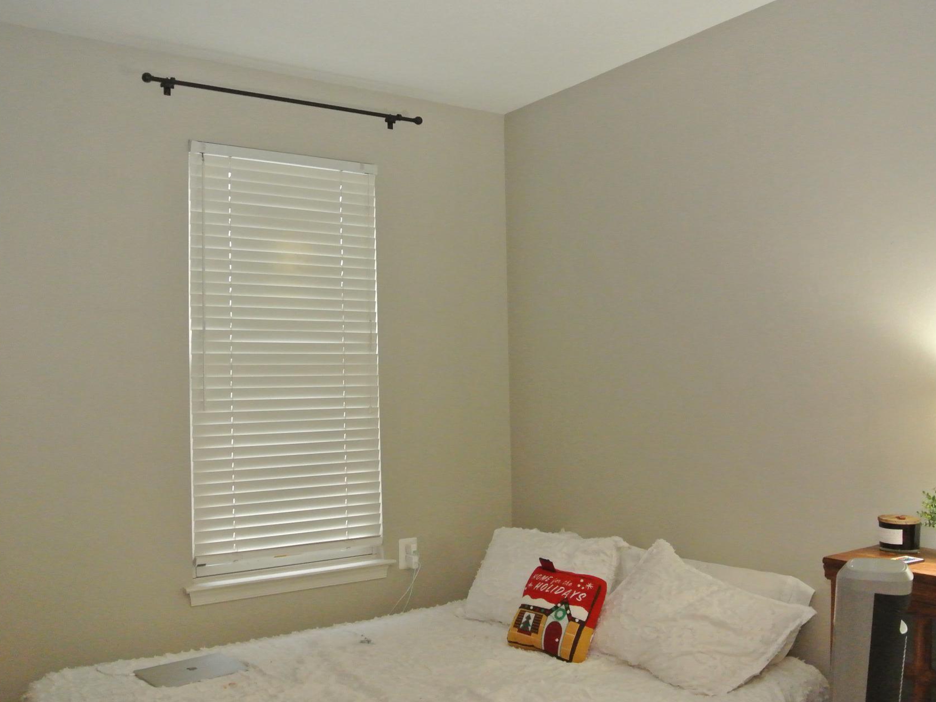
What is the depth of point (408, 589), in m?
3.452
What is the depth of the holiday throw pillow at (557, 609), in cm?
293.8
